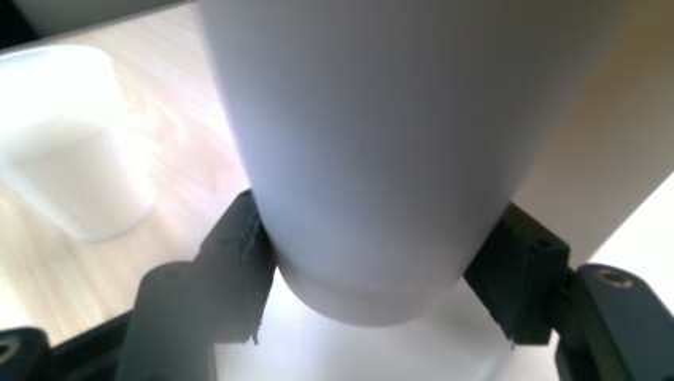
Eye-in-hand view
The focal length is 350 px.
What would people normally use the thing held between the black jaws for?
It is normally used for holding drinks.
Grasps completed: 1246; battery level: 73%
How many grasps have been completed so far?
1246 grasps have been completed.
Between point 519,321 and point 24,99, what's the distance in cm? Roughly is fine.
25
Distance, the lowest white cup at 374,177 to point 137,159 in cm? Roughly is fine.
20
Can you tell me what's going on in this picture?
A dark gripper has a pale cup between its jaws, with another white cup standing on a light wood-grain surface to the left.
